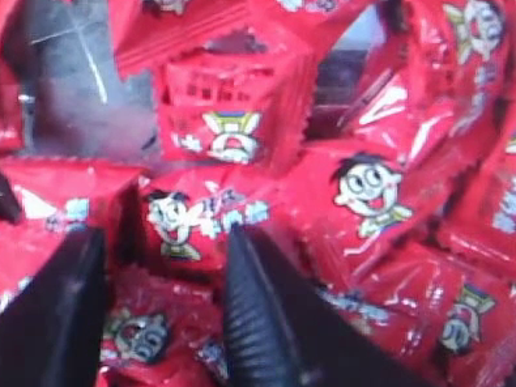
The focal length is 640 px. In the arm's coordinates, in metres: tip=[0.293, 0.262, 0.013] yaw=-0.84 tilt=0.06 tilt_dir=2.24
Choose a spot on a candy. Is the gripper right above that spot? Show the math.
Candy: pixel (190, 218)
Where the gripper would land: (170, 232)
Error right in the picture ~ 0.004 m
Error up in the picture ~ 0.003 m
Picture right, in the arm's axes = (cos(yaw), sin(yaw)) = (cos(-0.84), sin(-0.84)) = (0.667, -0.745)
Picture up, in the arm's axes = (-sin(yaw), cos(yaw)) = (0.745, 0.667)
Move = error right * picture right + error up * picture up = 0.004 * (0.667, -0.745) + 0.003 * (0.745, 0.667) = (0.005, -0.001) m
Target = tip + move = (0.293, 0.262) + (0.005, -0.001) = (0.298, 0.261) m
Distance to move = sqrt(0.005**2 + (-0.001)**2) = 0.005 m
Lined up (within 0.02 m)? 0.005 < 0.02, so yes
